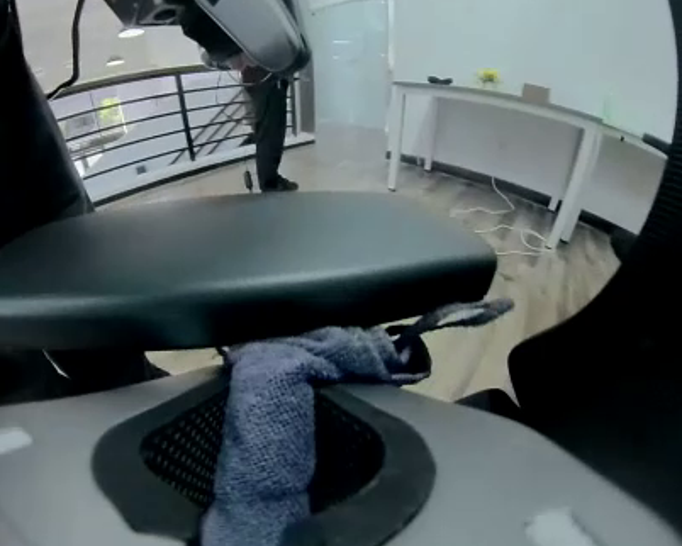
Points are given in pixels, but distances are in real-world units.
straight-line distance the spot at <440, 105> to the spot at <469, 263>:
243 centimetres
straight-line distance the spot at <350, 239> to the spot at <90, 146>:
279 centimetres
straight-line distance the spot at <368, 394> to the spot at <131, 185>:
255 centimetres
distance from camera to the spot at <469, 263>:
11 centimetres
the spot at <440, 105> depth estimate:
194 centimetres
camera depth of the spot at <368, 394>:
9 centimetres
